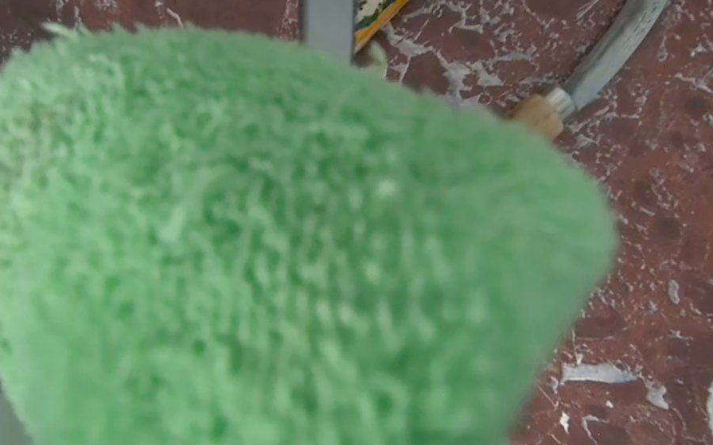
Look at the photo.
Prompt: how far away is the surface at 586,322 from the camera in this shot
Answer in meters. Answer in JSON.
Response: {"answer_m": 0.265}

Prompt: From the camera, how far is the surface at 640,207 in meters? Answer in JSON.
Response: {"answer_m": 0.257}

Prompt: In this picture, how far from the camera is the surface at 270,24 in meters? Answer in JSON.
Response: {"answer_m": 0.259}

Prompt: Find the depth of the surface at 589,369. Answer in meters. Answer in JSON.
Response: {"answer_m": 0.268}

Prompt: I want to know how far the surface at 648,192 is from the camera. Answer in meters. Answer in JSON.
Response: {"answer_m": 0.256}

Prompt: Say the depth of the surface at 388,11. Answer in meters. Answer in JSON.
Response: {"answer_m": 0.238}

Prompt: What's the 3D distance the surface at 640,207 to the surface at 388,11 in meters? Answer in JSON.
Response: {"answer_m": 0.145}

